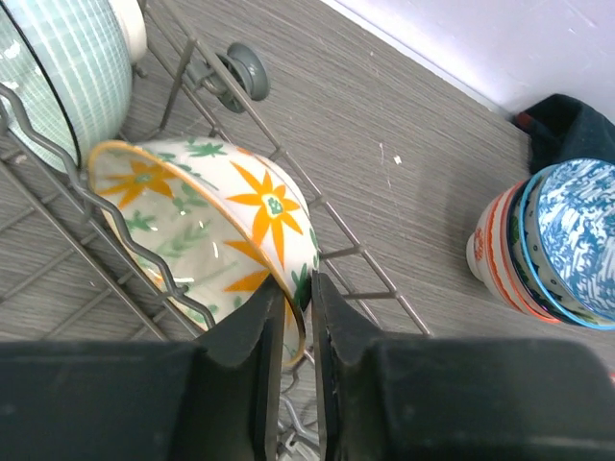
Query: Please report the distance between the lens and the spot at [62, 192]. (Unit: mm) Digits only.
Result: 196
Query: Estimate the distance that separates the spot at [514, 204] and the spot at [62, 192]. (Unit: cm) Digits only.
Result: 28.7
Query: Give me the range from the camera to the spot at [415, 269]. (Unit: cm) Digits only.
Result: 30.6
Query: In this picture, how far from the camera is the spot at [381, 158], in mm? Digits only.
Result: 308
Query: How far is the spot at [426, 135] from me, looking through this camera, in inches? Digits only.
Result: 13.3
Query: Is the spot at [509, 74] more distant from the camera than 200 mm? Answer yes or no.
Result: Yes.
